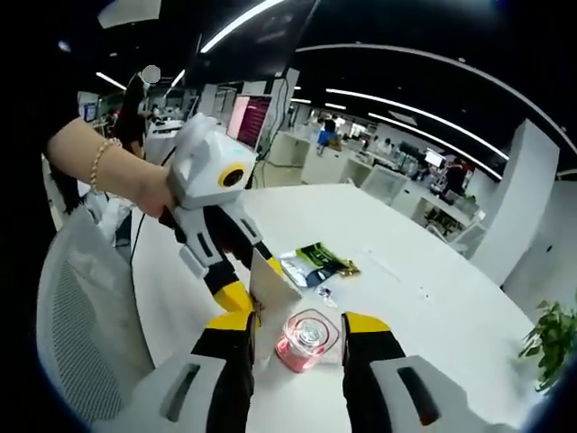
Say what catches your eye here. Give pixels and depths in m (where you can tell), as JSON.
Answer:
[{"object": "bracelet", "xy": [96, 162]}, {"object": "panel", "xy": [270, 289], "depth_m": 0.149}, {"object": "packet", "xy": [315, 262], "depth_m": 0.455}, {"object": "holder", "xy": [306, 341], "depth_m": 0.122}, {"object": "chair", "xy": [77, 325]}, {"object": "table", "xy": [424, 298], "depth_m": 0.426}]

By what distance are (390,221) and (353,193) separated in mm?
300

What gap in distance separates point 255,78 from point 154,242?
0.629 metres

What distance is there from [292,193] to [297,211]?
16.4 centimetres

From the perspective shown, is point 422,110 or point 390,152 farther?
point 390,152

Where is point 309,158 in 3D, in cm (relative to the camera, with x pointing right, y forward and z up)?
(15.0, 290.9, 106.3)

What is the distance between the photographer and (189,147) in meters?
0.130

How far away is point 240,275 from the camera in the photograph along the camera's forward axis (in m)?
0.365

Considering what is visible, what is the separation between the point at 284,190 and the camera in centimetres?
81.0

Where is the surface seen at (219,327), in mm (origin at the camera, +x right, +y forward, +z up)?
(-42, 81, -53)

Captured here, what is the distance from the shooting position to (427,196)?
2117mm

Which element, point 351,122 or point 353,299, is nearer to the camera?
point 353,299

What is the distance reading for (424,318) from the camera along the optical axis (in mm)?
359

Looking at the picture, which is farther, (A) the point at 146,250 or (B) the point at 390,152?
(B) the point at 390,152

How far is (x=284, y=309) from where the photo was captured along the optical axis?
14.3 centimetres

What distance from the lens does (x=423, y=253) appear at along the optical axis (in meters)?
0.654

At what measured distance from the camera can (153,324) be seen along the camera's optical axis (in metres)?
0.209

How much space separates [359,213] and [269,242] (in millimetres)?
483
